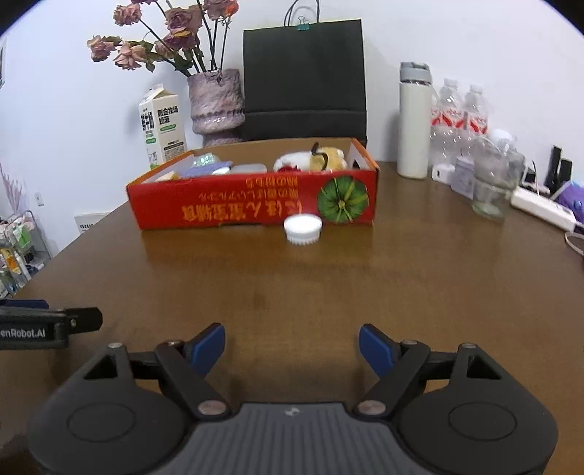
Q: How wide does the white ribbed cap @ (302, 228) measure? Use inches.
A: That'd be about 1.5 in.
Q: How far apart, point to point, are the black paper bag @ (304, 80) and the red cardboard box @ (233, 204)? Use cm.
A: I get 33.1 cm.
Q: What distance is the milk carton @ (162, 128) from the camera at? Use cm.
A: Approximately 46.9 cm.
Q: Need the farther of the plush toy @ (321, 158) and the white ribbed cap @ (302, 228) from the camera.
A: The plush toy is further.
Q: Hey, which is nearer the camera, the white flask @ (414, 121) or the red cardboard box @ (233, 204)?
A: The red cardboard box is nearer the lens.
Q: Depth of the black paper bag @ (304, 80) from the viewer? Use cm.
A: Estimated at 44.3 cm.
